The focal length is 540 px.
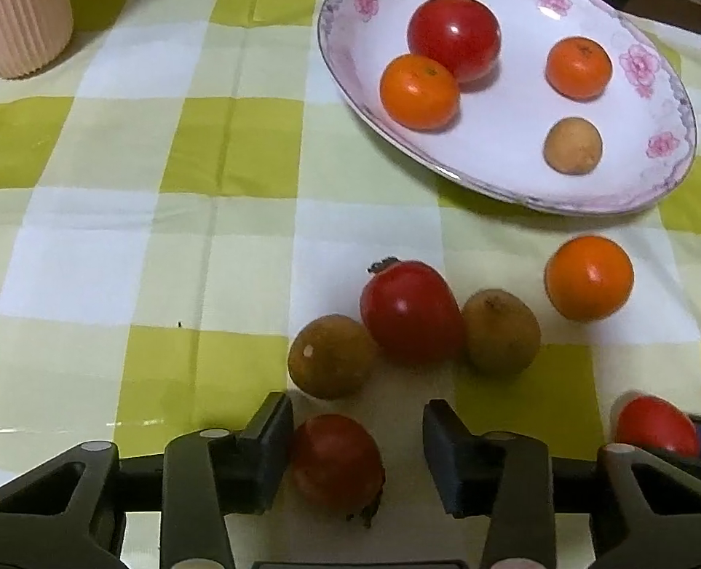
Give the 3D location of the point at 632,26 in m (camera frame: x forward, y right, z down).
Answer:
(0.248, 0.156, -0.143)

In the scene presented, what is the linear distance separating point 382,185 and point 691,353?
0.490ft

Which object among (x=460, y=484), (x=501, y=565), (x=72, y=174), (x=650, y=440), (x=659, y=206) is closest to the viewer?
(x=501, y=565)

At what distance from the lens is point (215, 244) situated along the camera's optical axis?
0.198 meters

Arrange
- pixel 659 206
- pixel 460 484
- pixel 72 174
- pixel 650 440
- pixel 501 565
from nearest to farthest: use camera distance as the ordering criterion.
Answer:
pixel 501 565 < pixel 460 484 < pixel 650 440 < pixel 72 174 < pixel 659 206

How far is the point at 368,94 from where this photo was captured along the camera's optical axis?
0.221 m

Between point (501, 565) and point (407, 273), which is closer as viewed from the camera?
point (501, 565)

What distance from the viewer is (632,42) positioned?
9.81 inches

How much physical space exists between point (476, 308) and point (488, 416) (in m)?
0.038

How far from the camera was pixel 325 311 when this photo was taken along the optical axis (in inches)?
7.48

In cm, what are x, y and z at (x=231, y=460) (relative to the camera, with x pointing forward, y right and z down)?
(10.7, -2.5, 3.6)

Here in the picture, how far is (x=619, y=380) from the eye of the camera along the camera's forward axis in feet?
0.619

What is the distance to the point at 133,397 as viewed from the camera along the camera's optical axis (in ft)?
0.546

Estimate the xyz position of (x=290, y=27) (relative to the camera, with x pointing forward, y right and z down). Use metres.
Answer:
(0.263, -0.032, -0.135)

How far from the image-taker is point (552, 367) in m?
0.189

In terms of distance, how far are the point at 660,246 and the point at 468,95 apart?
11.4 cm

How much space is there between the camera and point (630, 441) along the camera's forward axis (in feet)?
0.523

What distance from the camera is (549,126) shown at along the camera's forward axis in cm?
24.0

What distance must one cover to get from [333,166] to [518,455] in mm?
154

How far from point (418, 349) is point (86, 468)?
4.33 inches

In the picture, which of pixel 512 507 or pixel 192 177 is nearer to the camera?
pixel 512 507

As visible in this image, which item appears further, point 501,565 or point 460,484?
point 460,484

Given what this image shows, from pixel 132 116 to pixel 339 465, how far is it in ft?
0.580
